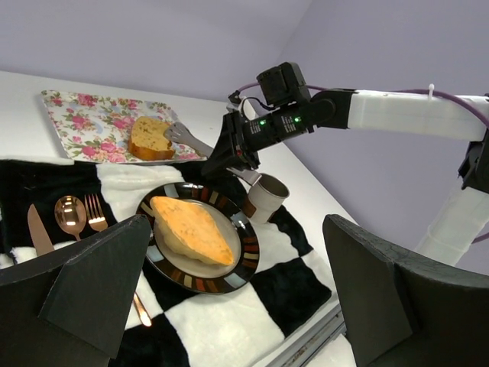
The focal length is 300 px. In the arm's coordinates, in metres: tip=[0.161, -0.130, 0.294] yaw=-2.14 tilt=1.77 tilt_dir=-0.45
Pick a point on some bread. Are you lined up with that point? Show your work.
Bread: pixel (189, 229)
Going straight down, the gripper lands: below the image
Error right in the image ≈ 0.035 m
Error up in the image ≈ 0.207 m
Image right, in the arm's axes = (cos(yaw), sin(yaw)) = (cos(-2.14), sin(-2.14)) = (-0.539, -0.842)
Image up, in the arm's axes = (-sin(yaw), cos(yaw)) = (0.842, -0.539)
Move = error right * image right + error up * image up = 0.035 * (-0.539, -0.842) + 0.207 * (0.842, -0.539) = (0.155, -0.141) m
Goal = tip + move = (0.161, -0.130) + (0.155, -0.141) = (0.316, -0.271) m
Length of the move = sqrt(0.155^2 + (-0.141)^2) = 0.210 m
Lined up (within 0.02 m)? 0.210 >= 0.02, so no
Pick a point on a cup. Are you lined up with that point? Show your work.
Cup: pixel (269, 193)
Going straight down, the gripper lands: below the image
Error right in the image ≈ 0.167 m
Error up in the image ≈ 0.342 m
Image right, in the arm's axes = (cos(yaw), sin(yaw)) = (cos(-2.14), sin(-2.14)) = (-0.539, -0.842)
Image up, in the arm's axes = (-sin(yaw), cos(yaw)) = (0.842, -0.539)
Move = error right * image right + error up * image up = 0.167 * (-0.539, -0.842) + 0.342 * (0.842, -0.539) = (0.198, -0.325) m
Goal = tip + move = (0.161, -0.130) + (0.198, -0.325) = (0.359, -0.455) m
Length of the move = sqrt(0.198^2 + (-0.325)^2) = 0.381 m
Lined up (within 0.02 m)? 0.381 >= 0.02, so no
